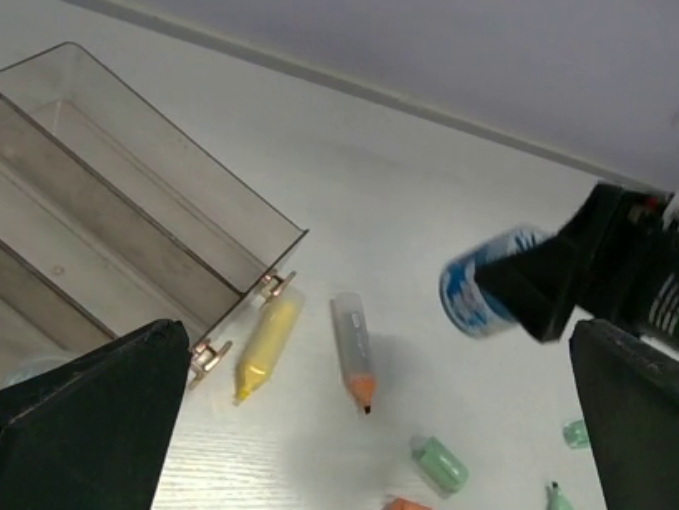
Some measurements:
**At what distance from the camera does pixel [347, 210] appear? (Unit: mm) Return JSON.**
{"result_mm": 607}

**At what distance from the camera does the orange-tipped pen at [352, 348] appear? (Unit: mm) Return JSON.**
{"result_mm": 514}

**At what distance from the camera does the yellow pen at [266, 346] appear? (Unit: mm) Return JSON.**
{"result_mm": 483}

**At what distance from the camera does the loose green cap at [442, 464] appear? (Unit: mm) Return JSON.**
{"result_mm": 489}

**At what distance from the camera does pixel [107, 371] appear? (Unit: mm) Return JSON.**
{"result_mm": 116}

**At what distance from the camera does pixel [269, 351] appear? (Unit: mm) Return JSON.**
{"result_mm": 482}

